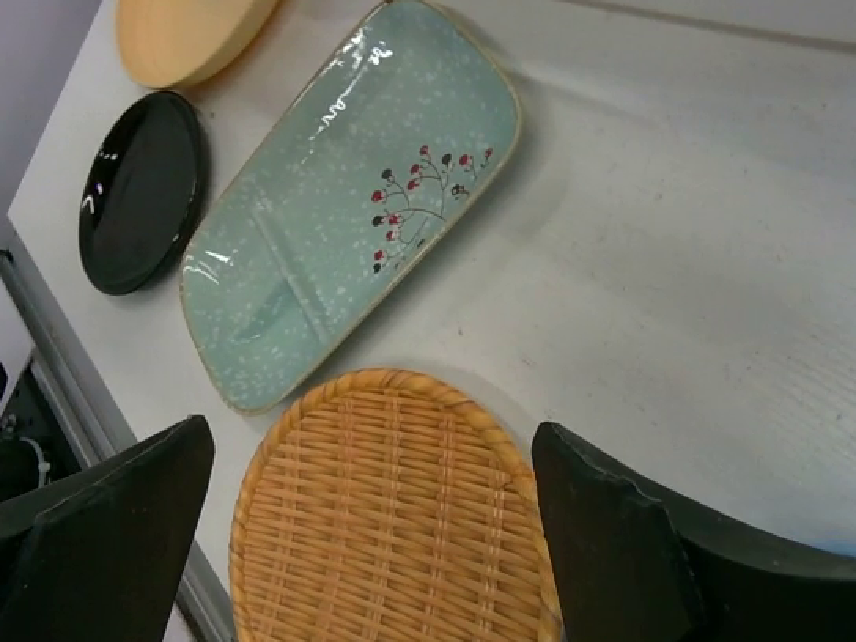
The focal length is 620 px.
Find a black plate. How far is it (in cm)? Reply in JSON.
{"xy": [142, 197], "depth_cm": 44.8}
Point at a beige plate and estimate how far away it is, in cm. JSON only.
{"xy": [181, 29], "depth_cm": 45.9}
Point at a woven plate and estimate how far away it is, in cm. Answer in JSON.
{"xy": [394, 598], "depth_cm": 26.8}
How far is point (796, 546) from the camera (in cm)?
7.7
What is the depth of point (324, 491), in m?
0.296
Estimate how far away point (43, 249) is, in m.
0.555
